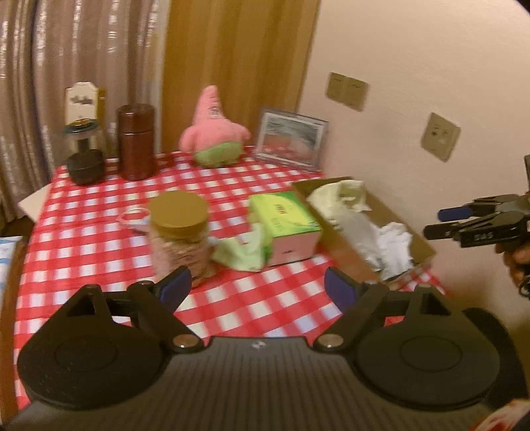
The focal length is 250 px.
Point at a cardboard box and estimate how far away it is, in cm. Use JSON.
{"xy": [291, 232], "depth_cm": 42.4}
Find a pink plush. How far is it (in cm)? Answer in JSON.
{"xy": [212, 129], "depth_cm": 67.0}
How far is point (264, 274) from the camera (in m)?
0.445
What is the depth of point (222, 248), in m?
0.477
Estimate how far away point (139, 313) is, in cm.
7.2
